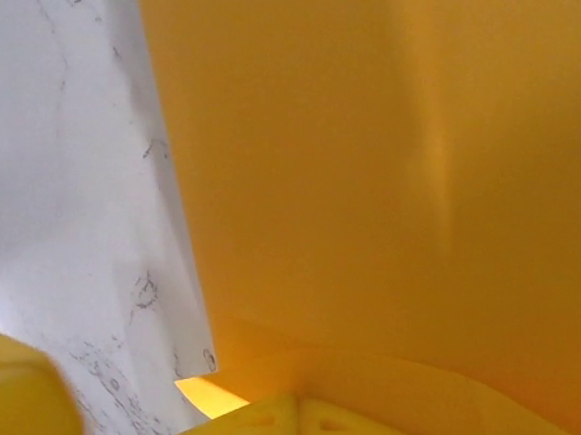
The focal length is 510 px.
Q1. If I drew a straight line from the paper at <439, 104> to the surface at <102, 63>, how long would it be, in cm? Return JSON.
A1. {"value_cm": 8.6}

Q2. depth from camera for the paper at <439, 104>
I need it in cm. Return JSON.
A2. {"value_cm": 6.3}

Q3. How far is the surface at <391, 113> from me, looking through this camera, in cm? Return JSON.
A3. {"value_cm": 6.8}

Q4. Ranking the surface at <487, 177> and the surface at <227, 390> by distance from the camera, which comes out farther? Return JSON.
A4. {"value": "surface at <227, 390>"}

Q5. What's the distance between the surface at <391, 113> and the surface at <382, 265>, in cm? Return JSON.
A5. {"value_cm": 2.1}

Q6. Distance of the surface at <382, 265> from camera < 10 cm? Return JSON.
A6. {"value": true}

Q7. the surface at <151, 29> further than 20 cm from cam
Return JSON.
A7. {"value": false}

